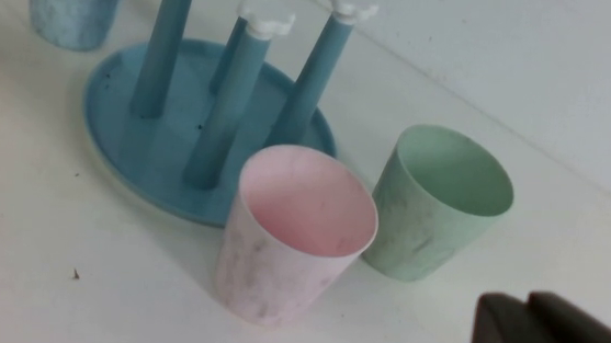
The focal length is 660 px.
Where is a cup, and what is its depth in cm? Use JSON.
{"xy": [436, 204], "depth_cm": 38.2}
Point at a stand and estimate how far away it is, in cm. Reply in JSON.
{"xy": [139, 144], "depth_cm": 45.2}
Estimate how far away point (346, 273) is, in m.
0.438
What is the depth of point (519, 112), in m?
0.635
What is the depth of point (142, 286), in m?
0.379
